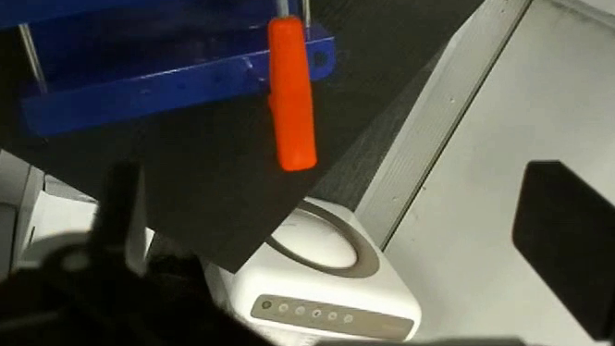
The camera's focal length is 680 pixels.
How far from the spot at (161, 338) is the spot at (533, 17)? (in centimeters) About 184.3 cm.
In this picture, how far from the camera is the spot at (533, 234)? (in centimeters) Depth: 16.2 cm.
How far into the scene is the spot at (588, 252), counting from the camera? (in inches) Roughly 5.5 in from the viewpoint.
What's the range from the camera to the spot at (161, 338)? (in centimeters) That's 8.6 cm.
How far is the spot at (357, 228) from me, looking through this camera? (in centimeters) 206.2 cm, roughly.
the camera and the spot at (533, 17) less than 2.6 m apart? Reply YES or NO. YES.
